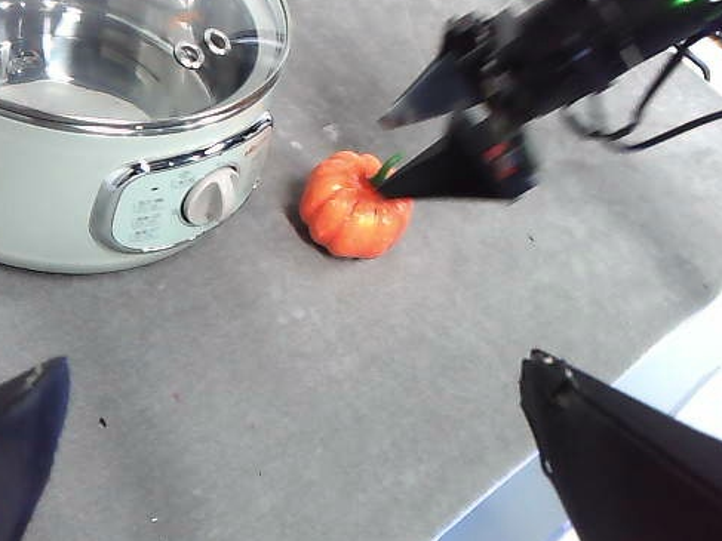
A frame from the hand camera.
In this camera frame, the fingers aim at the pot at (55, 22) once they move up.
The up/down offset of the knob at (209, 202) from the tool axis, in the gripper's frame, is 2 inches down.
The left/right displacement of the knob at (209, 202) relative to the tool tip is 2 inches left.
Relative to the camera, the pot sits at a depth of 18 inches.
